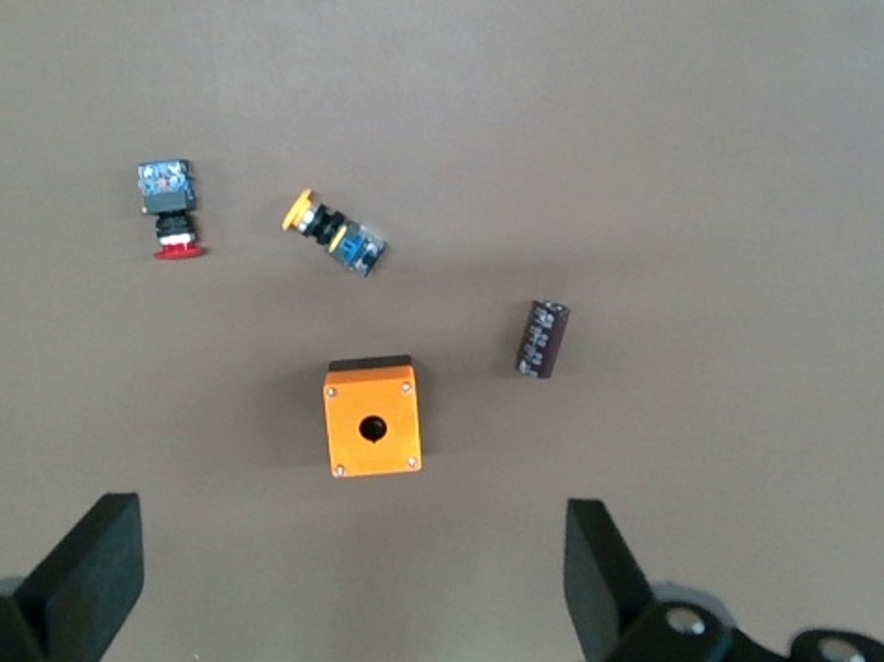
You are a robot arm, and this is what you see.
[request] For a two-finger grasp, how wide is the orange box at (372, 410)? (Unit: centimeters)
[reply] About 7.2 cm.
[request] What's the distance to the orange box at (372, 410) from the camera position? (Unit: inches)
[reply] Estimated at 22.4 in.
